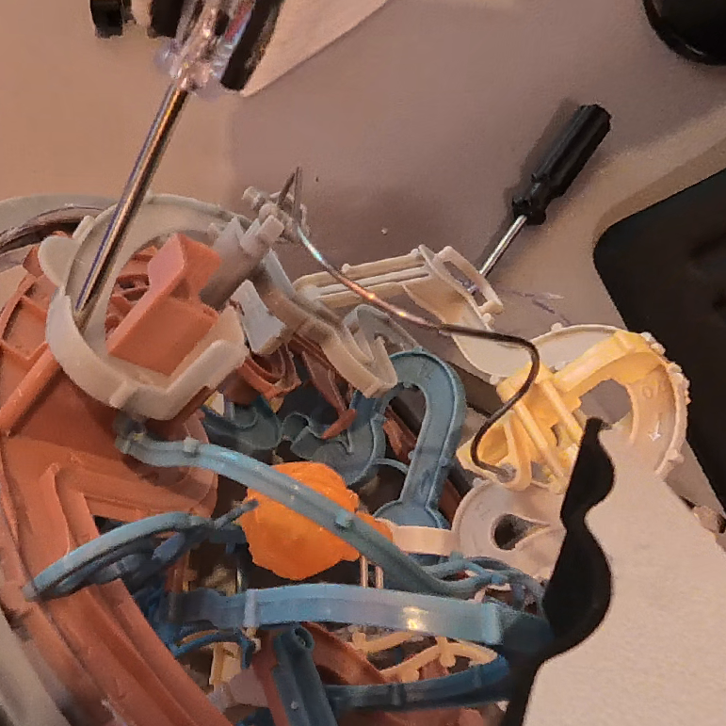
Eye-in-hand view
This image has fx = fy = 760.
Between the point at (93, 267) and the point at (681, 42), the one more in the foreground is the point at (93, 267).
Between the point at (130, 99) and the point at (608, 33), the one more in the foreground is the point at (130, 99).
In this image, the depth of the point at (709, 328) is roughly 12.4 inches.
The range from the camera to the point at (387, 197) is 12.3 inches.
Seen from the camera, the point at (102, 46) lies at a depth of 11.6 inches.
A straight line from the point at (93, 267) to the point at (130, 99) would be 7.7 inches long.
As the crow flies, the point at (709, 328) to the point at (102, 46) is 9.9 inches.
